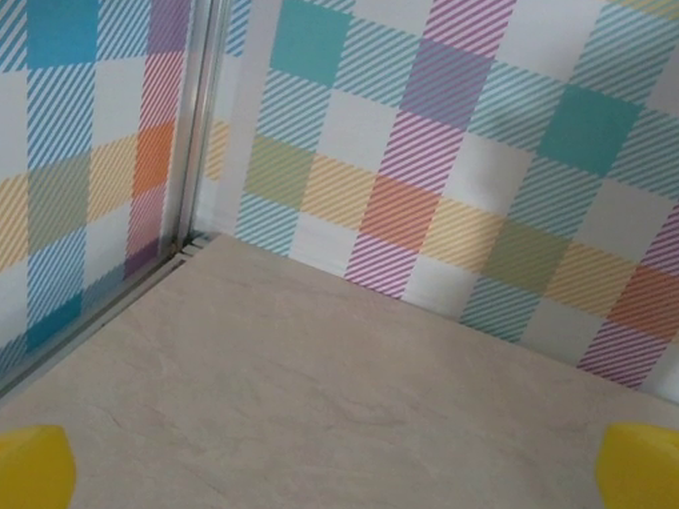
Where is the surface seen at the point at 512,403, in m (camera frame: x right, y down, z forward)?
(0.203, 0.174, 0.615)

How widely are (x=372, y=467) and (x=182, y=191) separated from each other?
0.464 metres

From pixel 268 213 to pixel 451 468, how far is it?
0.419 metres

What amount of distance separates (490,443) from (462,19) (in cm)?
46.9

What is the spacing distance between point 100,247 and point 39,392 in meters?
0.210

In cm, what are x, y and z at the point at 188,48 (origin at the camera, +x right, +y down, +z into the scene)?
(-18.7, -25.6, 64.4)

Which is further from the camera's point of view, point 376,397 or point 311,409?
point 376,397

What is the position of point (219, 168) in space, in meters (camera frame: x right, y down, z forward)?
(-0.170, -0.122, 0.741)

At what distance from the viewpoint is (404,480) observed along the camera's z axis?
1.553ft

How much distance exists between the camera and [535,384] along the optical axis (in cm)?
66.0

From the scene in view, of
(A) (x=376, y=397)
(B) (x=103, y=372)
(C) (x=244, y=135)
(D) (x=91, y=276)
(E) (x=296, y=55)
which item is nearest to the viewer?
(B) (x=103, y=372)

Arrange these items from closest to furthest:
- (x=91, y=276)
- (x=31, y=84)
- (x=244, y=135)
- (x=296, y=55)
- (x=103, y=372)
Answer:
(x=31, y=84)
(x=103, y=372)
(x=91, y=276)
(x=296, y=55)
(x=244, y=135)

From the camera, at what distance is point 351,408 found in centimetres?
53.4

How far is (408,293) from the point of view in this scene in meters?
0.750

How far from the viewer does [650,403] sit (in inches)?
27.42

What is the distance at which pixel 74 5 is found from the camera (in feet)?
1.417

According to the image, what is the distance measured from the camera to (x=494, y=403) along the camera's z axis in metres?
0.605

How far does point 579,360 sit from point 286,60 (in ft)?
1.860

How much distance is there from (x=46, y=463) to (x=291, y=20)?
0.642 m

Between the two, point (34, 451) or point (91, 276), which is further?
point (91, 276)

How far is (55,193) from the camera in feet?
1.612

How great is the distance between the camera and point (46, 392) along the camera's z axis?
44.6cm

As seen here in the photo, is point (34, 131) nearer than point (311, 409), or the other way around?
point (34, 131)
